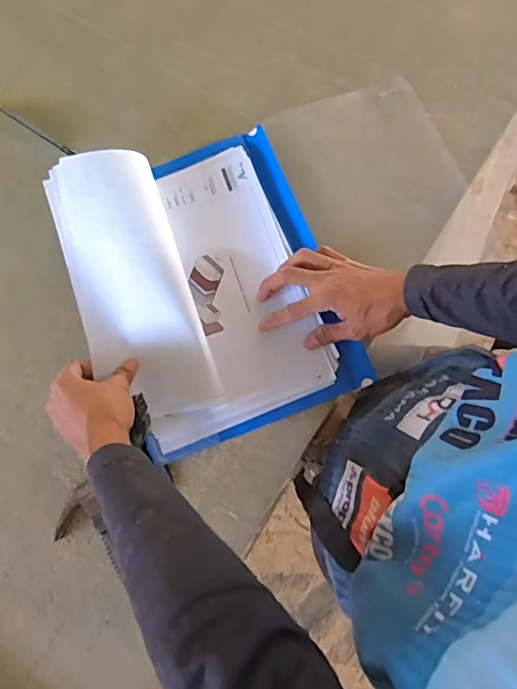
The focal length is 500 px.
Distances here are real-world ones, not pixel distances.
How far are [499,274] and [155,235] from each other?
1.169ft

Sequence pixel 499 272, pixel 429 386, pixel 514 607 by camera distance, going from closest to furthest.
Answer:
pixel 514 607 < pixel 499 272 < pixel 429 386

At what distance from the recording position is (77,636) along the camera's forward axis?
535 mm

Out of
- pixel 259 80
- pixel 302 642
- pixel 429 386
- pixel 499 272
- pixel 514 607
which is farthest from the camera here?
pixel 259 80

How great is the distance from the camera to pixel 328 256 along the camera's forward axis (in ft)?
1.867

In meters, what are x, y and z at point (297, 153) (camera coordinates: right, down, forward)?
(0.047, -0.240, 0.607)

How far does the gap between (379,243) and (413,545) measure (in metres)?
0.351

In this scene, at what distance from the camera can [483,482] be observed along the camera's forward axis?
0.348 meters

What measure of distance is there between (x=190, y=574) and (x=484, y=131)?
0.605 meters

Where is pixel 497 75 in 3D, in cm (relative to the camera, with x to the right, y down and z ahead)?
(31.4, -35.9, 64.6)

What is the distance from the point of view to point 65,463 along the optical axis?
0.560 metres

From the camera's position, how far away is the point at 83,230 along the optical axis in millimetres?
543

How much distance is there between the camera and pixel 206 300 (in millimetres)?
593

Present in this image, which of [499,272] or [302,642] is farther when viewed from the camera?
[499,272]

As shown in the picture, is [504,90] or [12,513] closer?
[12,513]

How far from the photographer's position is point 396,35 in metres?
0.655

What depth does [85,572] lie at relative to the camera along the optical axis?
1.789ft

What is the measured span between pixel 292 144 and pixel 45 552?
54.8 centimetres

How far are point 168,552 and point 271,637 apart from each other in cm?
8.8

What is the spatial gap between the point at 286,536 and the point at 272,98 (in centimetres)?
102.0

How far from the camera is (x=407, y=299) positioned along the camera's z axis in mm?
508

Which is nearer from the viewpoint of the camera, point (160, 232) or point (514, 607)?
point (514, 607)

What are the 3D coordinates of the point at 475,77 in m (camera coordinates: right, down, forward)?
(0.284, -0.355, 0.643)
